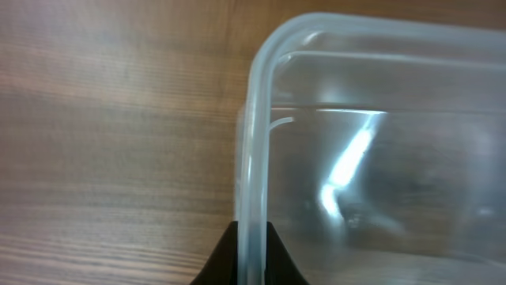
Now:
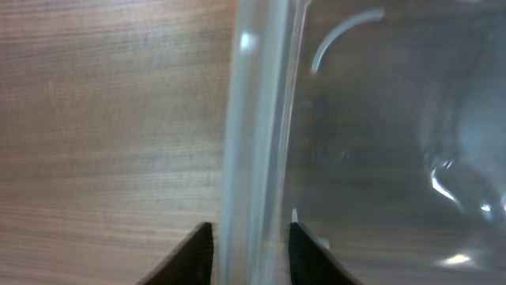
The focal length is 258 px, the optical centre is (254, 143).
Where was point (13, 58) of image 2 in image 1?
[35, 106]
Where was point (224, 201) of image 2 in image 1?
[170, 237]
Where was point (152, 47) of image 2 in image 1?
[146, 118]
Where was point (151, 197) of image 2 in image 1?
[109, 229]
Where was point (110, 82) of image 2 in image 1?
[107, 135]
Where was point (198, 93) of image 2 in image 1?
[169, 153]
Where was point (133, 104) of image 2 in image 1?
[119, 152]
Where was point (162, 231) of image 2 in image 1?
[108, 262]
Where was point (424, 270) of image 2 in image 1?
out of view
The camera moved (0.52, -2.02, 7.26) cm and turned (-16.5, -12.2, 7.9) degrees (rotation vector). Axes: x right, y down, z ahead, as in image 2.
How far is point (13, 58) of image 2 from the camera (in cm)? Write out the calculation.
In image 1: (35, 106)
Lens distortion: small
With the camera's turn undone = (35, 106) rotated by (16.5, 12.2, -7.9) degrees = (99, 62)
Shift in x = 99 - 13 = 86 px
Pixels from centre = 99 - 254 = -155 px
Depth = (focal length * move right - pixels from centre * move ahead) / shift = (258 * 0.52 - (-155) * 7.26) / 86 = (134.16 - (-1125.3)) / 86 = 1259.46 / 86 = 14.6 cm
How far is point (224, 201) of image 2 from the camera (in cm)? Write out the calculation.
In image 1: (170, 237)
Lens distortion: small
With the camera's turn undone = (170, 237) rotated by (16.5, 12.2, -7.9) degrees = (238, 163)
Shift in y = 163 - 201 = -38 px
Pixels from centre = 163 - 143 = 20 px
Depth = (focal length * move down - pixels from centre * move ahead) / shift = (258 * (-2.02) - 20 * 7.26) / (-38) = (-521.16 - 145.2) / (-38) = -666.36 / (-38) = 17.5 cm
